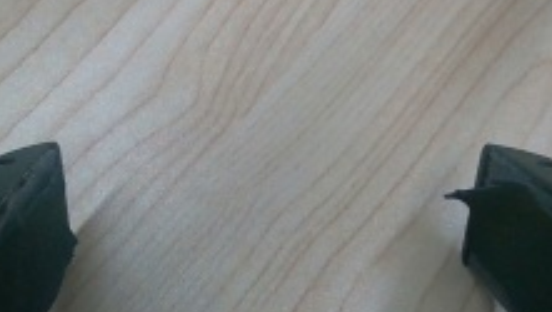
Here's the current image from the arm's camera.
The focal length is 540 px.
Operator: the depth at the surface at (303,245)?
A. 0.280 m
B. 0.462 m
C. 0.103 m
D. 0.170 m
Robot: C.
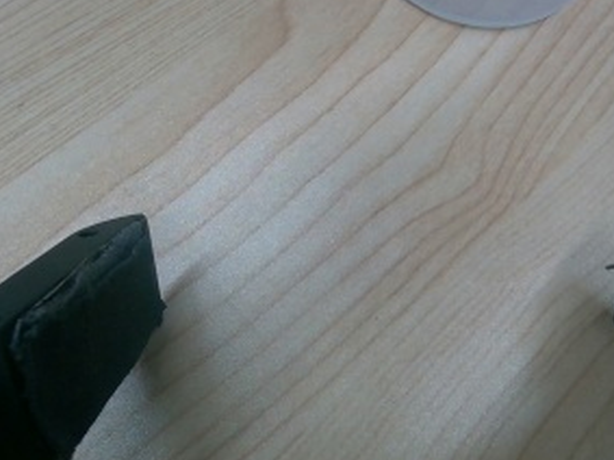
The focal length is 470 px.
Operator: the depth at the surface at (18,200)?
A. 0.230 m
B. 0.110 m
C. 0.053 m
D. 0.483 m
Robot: B.
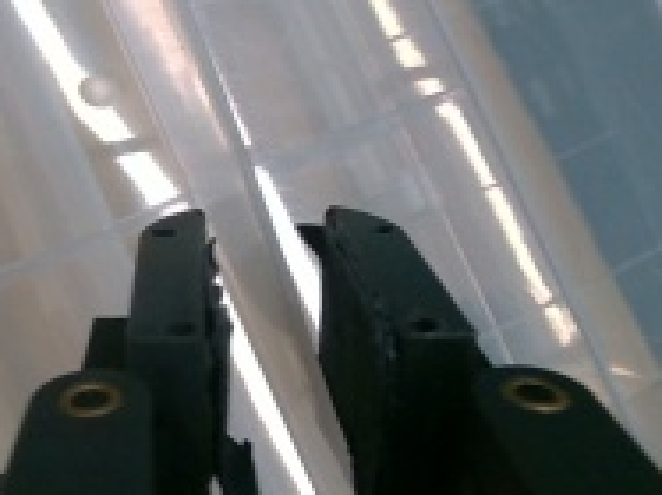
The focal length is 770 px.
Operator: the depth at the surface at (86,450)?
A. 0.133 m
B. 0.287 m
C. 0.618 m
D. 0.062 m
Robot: D.
